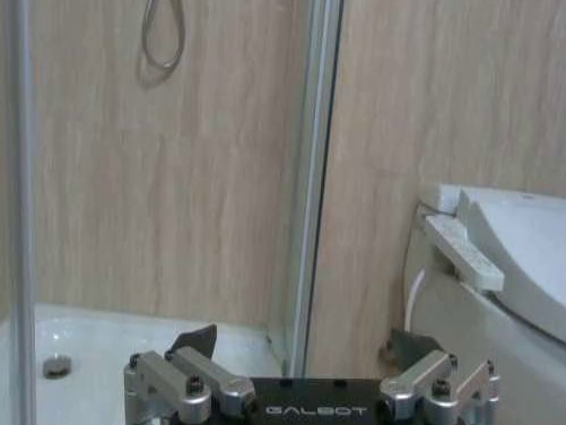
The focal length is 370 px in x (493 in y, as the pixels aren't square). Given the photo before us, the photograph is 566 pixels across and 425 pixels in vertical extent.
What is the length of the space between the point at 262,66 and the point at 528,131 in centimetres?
94.9

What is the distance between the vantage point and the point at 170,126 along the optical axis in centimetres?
117.3

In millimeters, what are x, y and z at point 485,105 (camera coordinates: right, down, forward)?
(703, -278, 1264)

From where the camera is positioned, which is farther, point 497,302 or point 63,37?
point 63,37

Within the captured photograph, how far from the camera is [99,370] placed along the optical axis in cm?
104.9

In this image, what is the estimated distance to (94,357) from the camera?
1085mm

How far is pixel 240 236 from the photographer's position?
1.227m

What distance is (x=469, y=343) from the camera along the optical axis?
87.9 cm

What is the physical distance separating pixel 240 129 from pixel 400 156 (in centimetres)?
54.6

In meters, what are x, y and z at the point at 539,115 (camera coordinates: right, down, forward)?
(0.909, -0.256, 1.286)

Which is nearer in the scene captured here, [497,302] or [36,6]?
[497,302]

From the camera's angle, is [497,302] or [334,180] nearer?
[497,302]

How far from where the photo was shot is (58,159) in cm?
115.4

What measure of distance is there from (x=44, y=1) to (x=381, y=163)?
1.109 metres

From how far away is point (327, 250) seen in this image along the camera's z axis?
49.62 inches

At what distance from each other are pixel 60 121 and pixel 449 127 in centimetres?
126.4

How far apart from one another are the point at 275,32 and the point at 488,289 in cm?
82.2

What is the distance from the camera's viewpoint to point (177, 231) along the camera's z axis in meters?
1.211

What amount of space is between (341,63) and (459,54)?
1.348ft

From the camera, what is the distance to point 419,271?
105.8 cm

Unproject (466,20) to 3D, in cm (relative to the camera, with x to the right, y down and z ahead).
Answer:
(61.7, -48.3, 122.7)
